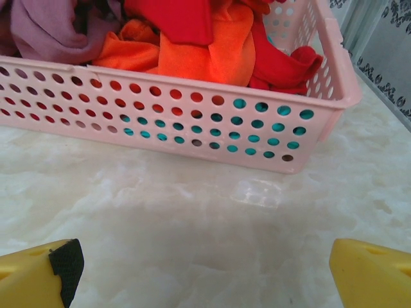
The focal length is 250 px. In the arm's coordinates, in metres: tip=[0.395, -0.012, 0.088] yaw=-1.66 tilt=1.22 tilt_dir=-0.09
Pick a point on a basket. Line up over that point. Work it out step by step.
Basket: at (160, 109)
Going straight down, the gripper lands at: (204, 306)
Gap right in the picture ~ -0.034 m
Gap up in the picture ~ 0.119 m
Picture right, in the arm's axes = (cos(yaw), sin(yaw)) = (cos(-1.66), sin(-1.66)) = (-0.089, -0.996)
Picture up, in the arm's axes = (-sin(yaw), cos(yaw)) = (0.996, -0.089)
Move = gap right * picture right + gap up * picture up = -0.034 * (-0.089, -0.996) + 0.119 * (0.996, -0.089) = (0.122, 0.023) m
New position = tip + move = (0.395, -0.012) + (0.122, 0.023) = (0.517, 0.011) m
Distance to move = sqrt(0.122**2 + 0.023**2) = 0.124 m
Lined up to begin with (within 0.02 m)? 0.124 >= 0.02, so no
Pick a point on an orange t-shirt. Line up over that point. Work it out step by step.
Orange t-shirt: at (193, 54)
Going straight down, the gripper lands at: (204, 306)
Gap right in the picture ~ -0.010 m
Gap up in the picture ~ 0.150 m
Picture right, in the arm's axes = (cos(yaw), sin(yaw)) = (cos(-1.66), sin(-1.66)) = (-0.089, -0.996)
Picture up, in the arm's axes = (-sin(yaw), cos(yaw)) = (0.996, -0.089)
Move = gap right * picture right + gap up * picture up = -0.010 * (-0.089, -0.996) + 0.150 * (0.996, -0.089) = (0.150, -0.003) m
New position = tip + move = (0.395, -0.012) + (0.150, -0.003) = (0.545, -0.015) m
Distance to move = sqrt(0.150**2 + (-0.003)**2) = 0.150 m
Lined up to begin with (within 0.02 m)? 0.150 >= 0.02, so no
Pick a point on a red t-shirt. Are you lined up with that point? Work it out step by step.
Red t-shirt: at (173, 16)
Going straight down, the gripper lands at: (204, 306)
Gap right in the picture ~ -0.025 m
Gap up in the picture ~ 0.162 m
Picture right, in the arm's axes = (cos(yaw), sin(yaw)) = (cos(-1.66), sin(-1.66)) = (-0.089, -0.996)
Picture up, in the arm's axes = (-sin(yaw), cos(yaw)) = (0.996, -0.089)
Move = gap right * picture right + gap up * picture up = -0.025 * (-0.089, -0.996) + 0.162 * (0.996, -0.089) = (0.164, 0.010) m
New position = tip + move = (0.395, -0.012) + (0.164, 0.010) = (0.559, -0.002) m
Distance to move = sqrt(0.164**2 + 0.010**2) = 0.164 m
Lined up (within 0.02 m)? 0.164 >= 0.02, so no
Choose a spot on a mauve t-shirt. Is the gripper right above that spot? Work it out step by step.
Mauve t-shirt: at (45, 32)
Going straight down, the gripper lands at: (204, 306)
Gap right in the picture ~ -0.110 m
Gap up in the picture ~ 0.140 m
Picture right, in the arm's axes = (cos(yaw), sin(yaw)) = (cos(-1.66), sin(-1.66)) = (-0.089, -0.996)
Picture up, in the arm's axes = (-sin(yaw), cos(yaw)) = (0.996, -0.089)
Move = gap right * picture right + gap up * picture up = -0.110 * (-0.089, -0.996) + 0.140 * (0.996, -0.089) = (0.149, 0.097) m
New position = tip + move = (0.395, -0.012) + (0.149, 0.097) = (0.544, 0.085) m
Distance to move = sqrt(0.149**2 + 0.097**2) = 0.178 m
Lined up (within 0.02 m)? 0.178 >= 0.02, so no
